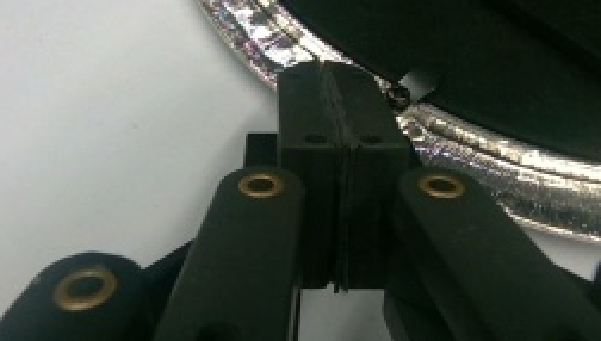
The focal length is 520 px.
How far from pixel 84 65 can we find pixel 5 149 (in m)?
0.026

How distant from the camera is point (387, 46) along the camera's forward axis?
105 mm

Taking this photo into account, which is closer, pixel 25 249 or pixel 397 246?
pixel 397 246

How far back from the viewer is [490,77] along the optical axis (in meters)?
0.103

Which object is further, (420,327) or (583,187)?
(583,187)

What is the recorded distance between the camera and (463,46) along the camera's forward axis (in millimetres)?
106

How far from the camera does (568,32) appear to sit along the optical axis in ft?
0.348

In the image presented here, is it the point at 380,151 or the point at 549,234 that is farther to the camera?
the point at 549,234

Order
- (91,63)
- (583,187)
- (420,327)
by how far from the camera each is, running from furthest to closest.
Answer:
1. (91,63)
2. (583,187)
3. (420,327)

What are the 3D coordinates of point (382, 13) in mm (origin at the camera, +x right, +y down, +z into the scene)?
(18, -34, 109)

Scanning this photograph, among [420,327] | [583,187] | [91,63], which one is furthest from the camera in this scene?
[91,63]

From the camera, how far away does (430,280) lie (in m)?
0.066

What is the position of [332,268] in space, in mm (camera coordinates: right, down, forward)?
(5, 16, 85)

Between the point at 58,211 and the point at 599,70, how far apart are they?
0.116 meters

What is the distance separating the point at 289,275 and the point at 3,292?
0.075 m

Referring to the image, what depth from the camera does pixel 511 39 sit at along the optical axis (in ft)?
0.352

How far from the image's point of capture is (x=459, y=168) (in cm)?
9.9

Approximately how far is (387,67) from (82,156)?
6.9cm

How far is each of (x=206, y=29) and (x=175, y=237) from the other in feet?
0.173

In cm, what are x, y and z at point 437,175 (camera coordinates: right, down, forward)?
(2.0, 0.1, 7.7)

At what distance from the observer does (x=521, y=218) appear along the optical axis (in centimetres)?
9.6

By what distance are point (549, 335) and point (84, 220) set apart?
0.090 meters

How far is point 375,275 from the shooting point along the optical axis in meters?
0.084
